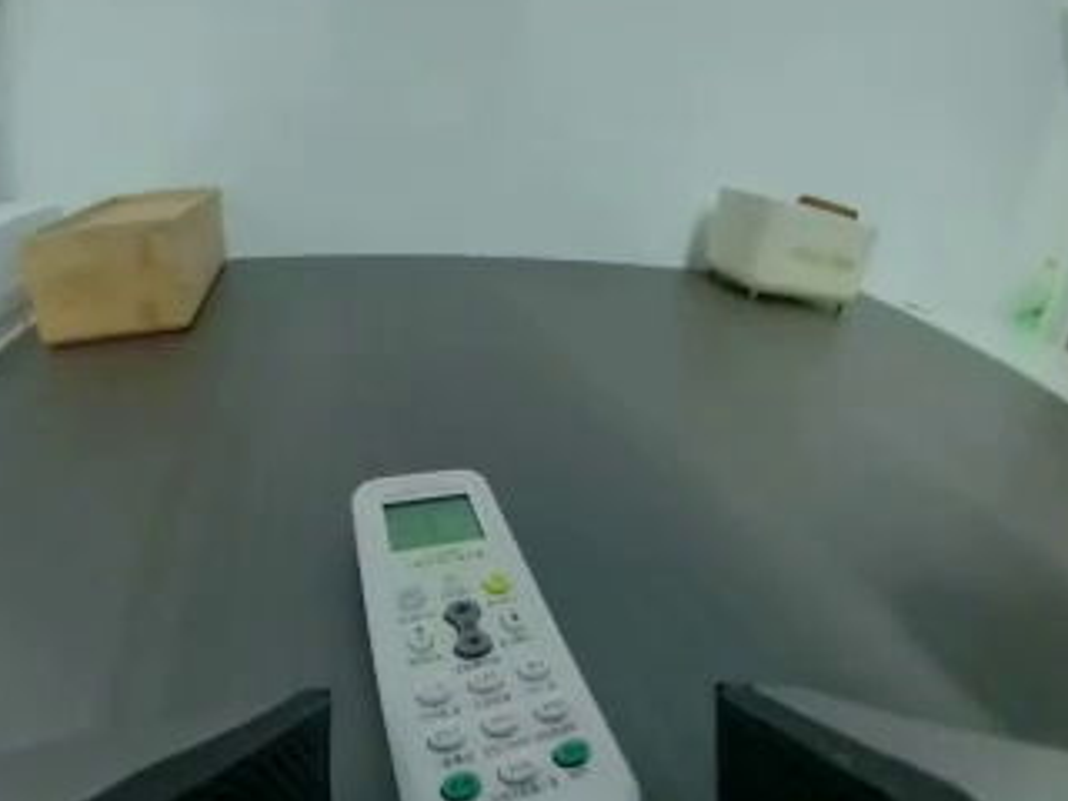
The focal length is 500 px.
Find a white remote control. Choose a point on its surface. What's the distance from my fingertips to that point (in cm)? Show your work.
Where the fingertips would meet: pixel (561, 684), depth: about 11.0 cm
White remote control: pixel (512, 779), depth: about 9.1 cm
Ahead = object depth - fingertip depth = 9.1 - 11.0 = -1.9 cm
Right of the fingertips: about -1.1 cm
Down from the fingertips: about 1.2 cm
Distance = sqrt(ahead^2 + right^2 + down^2) = sqrt((-1.9)^2 + (-1.1)^2 + 1.2^2) = 2.5 cm
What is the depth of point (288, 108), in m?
0.437
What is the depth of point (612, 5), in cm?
47.7
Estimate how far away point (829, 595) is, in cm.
17.7
